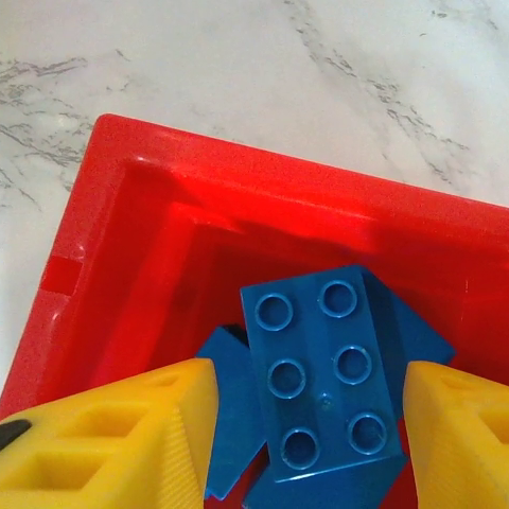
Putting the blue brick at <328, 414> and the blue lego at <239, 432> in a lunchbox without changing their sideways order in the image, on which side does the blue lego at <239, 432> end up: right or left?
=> left
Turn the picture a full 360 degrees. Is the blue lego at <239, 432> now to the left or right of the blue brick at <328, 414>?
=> left
